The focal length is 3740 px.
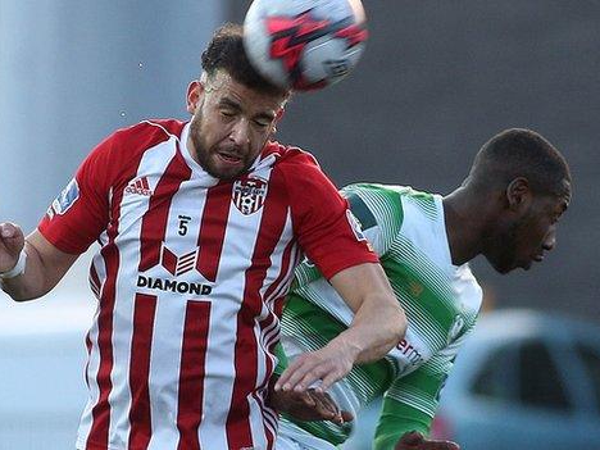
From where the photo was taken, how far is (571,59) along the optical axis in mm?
39070

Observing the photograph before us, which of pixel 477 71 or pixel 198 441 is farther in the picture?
pixel 477 71

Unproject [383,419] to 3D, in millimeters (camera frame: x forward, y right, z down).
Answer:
(13084, 294, 682)

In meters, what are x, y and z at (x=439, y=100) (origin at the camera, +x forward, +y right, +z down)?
(38.93, 1.45, -1.30)

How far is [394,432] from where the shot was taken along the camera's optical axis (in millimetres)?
12951

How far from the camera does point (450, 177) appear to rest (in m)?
38.1

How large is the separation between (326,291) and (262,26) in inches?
74.8

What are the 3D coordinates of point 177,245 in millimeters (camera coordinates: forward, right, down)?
(10683, -350, 59)

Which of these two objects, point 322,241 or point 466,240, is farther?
point 466,240

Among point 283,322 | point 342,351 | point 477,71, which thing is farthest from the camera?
point 477,71

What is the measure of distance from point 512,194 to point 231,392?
2515mm

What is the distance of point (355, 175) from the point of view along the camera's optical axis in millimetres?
38653

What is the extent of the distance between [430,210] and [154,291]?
7.85 ft

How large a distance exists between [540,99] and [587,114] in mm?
542

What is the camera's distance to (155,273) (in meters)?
10.6

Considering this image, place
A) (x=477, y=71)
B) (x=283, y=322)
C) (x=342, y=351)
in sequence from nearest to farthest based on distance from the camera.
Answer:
(x=342, y=351) → (x=283, y=322) → (x=477, y=71)

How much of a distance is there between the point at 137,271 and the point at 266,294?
1.34 ft

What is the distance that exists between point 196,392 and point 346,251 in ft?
1.95

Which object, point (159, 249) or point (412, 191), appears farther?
point (412, 191)

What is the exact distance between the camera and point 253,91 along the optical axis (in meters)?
10.6

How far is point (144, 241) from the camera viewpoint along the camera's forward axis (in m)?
10.7

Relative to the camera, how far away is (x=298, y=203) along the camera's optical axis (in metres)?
10.9

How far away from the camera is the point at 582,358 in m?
29.4
